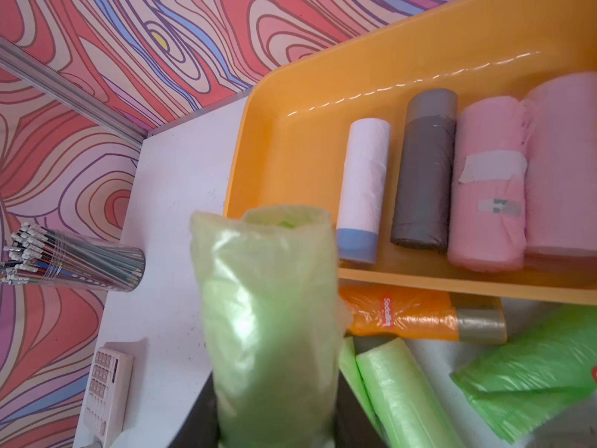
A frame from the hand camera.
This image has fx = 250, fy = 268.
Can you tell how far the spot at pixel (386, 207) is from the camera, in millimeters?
That's 299 mm.
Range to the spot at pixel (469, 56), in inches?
Depth: 11.4 in.
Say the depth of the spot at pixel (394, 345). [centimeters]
Somewhere near 22.7 cm.
